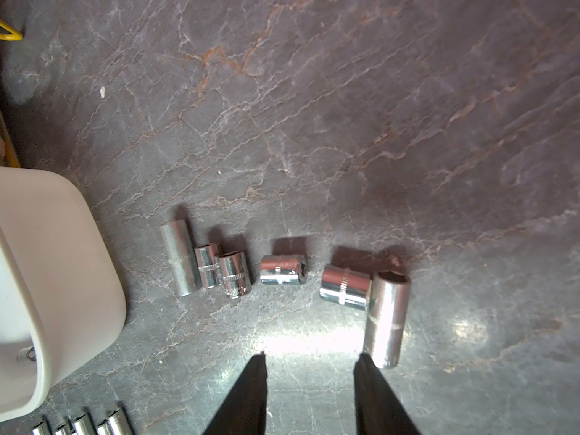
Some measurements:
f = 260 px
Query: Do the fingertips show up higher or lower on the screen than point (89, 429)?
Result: higher
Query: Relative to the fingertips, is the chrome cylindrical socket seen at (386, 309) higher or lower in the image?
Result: higher
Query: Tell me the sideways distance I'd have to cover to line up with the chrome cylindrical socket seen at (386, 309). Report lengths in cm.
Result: 4.0 right
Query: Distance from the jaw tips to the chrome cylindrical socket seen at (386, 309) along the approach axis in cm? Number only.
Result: 3.9
